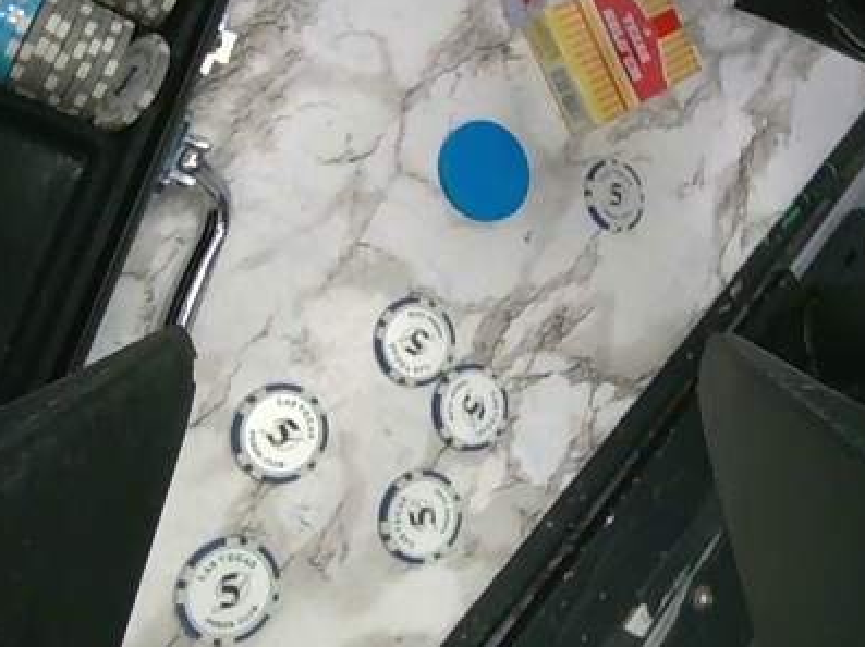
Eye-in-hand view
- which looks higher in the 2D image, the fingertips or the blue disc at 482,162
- The blue disc at 482,162.
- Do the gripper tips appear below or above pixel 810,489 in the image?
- Above.
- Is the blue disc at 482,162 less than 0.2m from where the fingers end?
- No.
